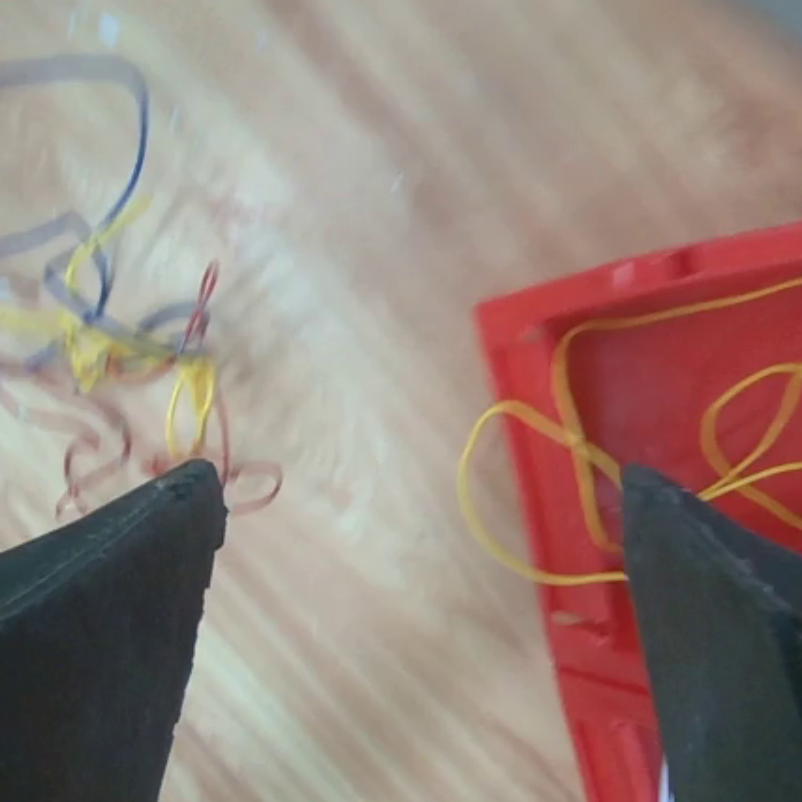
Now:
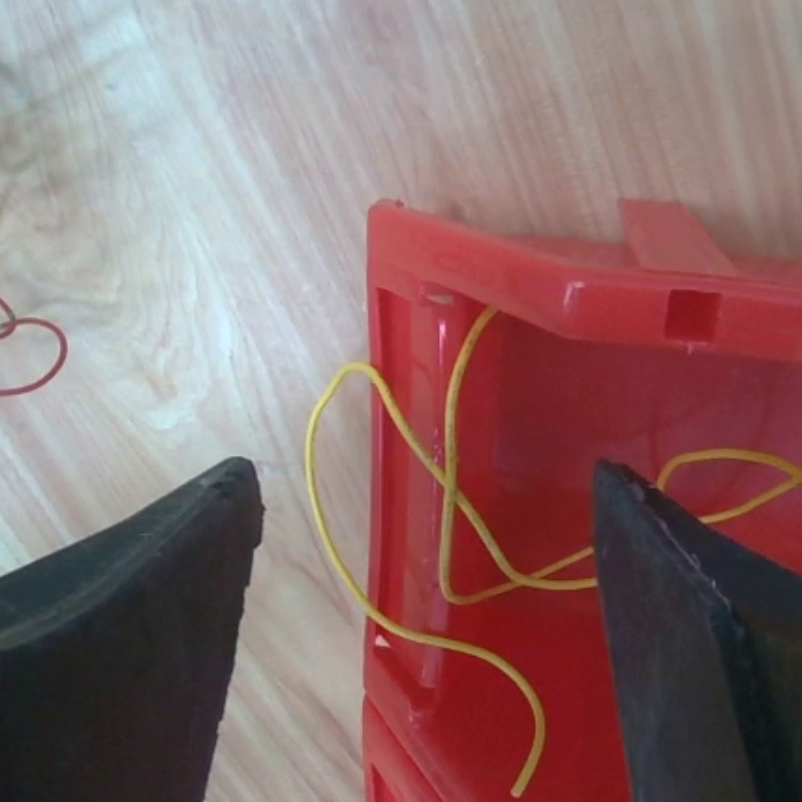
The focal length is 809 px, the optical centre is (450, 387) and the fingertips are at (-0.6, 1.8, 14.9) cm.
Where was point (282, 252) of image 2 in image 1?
[408, 375]
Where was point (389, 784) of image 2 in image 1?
[590, 721]
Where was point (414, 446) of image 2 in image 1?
[546, 429]
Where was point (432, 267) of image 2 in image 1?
[522, 311]
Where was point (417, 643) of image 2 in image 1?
[579, 589]
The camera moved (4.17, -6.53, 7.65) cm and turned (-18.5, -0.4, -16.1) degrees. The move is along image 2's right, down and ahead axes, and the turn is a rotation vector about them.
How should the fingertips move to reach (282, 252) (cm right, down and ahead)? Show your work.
In image 1: (408, 375)
Lens distortion: small
With the camera's turn undone = (408, 375) rotated by (18.5, 0.4, 16.1) degrees = (455, 95)
Parallax in x = 455 - 282 = 173 px
Pixels from centre = 455 - 450 = 5 px
Depth = (focal length * move right - pixels from centre * move ahead) / parallax = (809 * 4.17 - 5 * 7.65) / 173 = (3373.53 - 38.25) / 173 = 3335.28 / 173 = 19.3 cm
Right of the camera = (x - centre x) * depth / focal length = (282 - 450) * 19.3 / 809 = -4.0 cm
Down from the camera = (y - centre y) * depth / focal length = (252 - 387) * 19.3 / 809 = -3.2 cm
Offset = (right, down, depth) - fingertips = (-4.0, -3.2, 19.3) - (-0.6, 1.8, 14.9) = (-3.4, -5.0, 4.4) cm
Would closing now pinch that exact spot? no
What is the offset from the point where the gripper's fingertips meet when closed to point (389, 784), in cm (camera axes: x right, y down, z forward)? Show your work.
In image 1: (590, 721)
Lens distortion: small
With the camera's turn undone = (590, 721) rotated by (18.5, 0.4, 16.1) degrees = (529, 470)
Parallax in y = 470 - 784 = -314 px
Pixels from centre = 470 - 387 = 83 px
Depth = (focal length * move down - pixels from centre * move ahead) / parallax = (809 * (-6.53) - 83 * 7.65) / (-314) = (-5282.77 - 634.95) / (-314) = -5917.72 / (-314) = 18.8 cm
Right of the camera = (x - centre x) * depth / focal length = (389 - 450) * 18.8 / 809 = -1.4 cm
Down from the camera = (y - centre y) * depth / focal length = (784 - 387) * 18.8 / 809 = 9.2 cm
Offset = (right, down, depth) - fingertips = (-1.4, 9.2, 18.8) - (-0.6, 1.8, 14.9) = (-0.8, 7.4, 3.9) cm
Would closing now pinch that exact spot? no
